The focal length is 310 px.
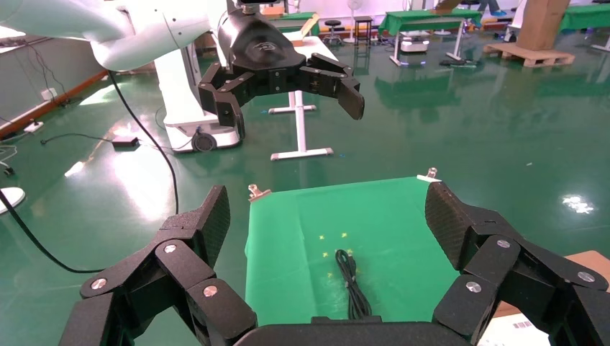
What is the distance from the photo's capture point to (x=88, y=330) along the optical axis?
72mm
